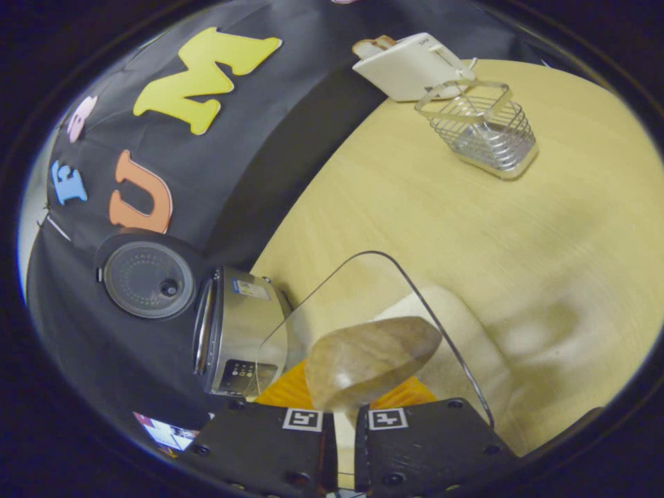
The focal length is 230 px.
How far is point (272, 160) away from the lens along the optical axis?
0.548 m

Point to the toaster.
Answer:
[407,63]

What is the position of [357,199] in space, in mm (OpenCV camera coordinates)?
(47, -105, 413)

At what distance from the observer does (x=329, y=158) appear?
0.594 meters

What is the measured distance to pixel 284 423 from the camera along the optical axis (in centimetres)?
5.6

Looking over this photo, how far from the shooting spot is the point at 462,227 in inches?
9.16

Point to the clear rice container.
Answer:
[385,332]

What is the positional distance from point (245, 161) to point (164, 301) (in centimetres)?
43.3

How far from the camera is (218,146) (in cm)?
47.8

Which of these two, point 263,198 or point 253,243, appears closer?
point 263,198

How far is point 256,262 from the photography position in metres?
0.729

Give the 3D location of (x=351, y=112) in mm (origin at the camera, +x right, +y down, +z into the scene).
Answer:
(46, -414, 504)

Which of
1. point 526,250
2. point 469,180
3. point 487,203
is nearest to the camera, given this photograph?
point 526,250

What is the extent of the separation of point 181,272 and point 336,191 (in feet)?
1.243

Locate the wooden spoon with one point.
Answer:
[371, 360]

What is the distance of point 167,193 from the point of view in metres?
0.519

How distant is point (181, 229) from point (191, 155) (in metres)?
0.267

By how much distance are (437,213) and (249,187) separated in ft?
1.642

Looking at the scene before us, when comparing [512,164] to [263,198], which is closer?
[512,164]

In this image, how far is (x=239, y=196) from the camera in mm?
594
